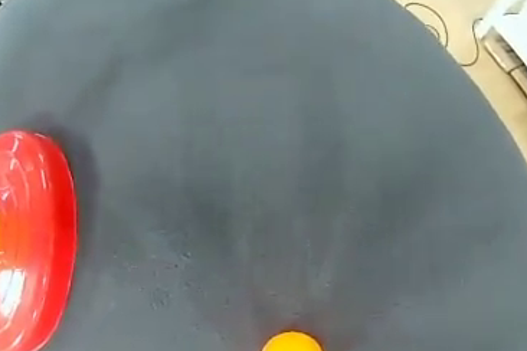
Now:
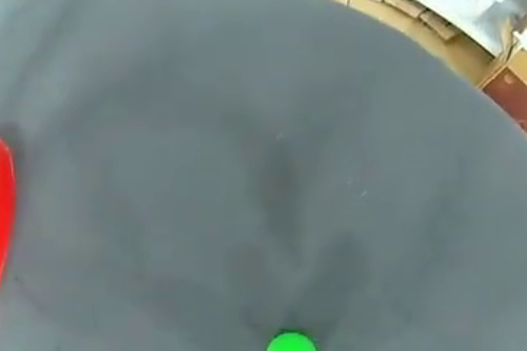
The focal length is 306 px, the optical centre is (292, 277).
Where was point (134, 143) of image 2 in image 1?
[260, 310]
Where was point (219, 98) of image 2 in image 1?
[382, 303]
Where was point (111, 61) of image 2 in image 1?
[251, 132]
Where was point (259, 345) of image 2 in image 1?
out of view
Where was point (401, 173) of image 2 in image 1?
out of view
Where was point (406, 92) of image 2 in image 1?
out of view
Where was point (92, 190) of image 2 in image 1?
[190, 338]
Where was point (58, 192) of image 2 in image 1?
[139, 306]
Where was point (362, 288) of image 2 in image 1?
out of view
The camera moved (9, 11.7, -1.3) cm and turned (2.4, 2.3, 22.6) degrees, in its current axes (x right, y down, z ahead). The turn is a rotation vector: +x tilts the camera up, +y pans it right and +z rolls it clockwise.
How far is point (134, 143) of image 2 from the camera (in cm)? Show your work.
In image 1: (260, 310)
Lens distortion: too large to triangulate
Depth by eye ~ 16.6 cm
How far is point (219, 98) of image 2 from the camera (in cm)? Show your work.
In image 1: (382, 303)
Lens distortion: too large to triangulate
Depth by eye ~ 16.7 cm
